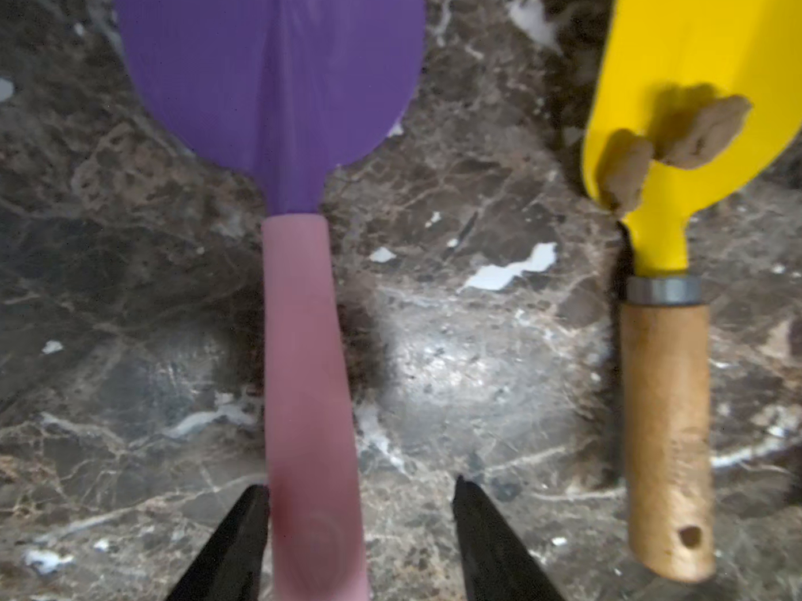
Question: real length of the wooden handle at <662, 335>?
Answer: 7.9 centimetres

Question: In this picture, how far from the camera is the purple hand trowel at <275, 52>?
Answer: 9.7 centimetres

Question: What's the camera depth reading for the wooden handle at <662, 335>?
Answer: 11.5 centimetres

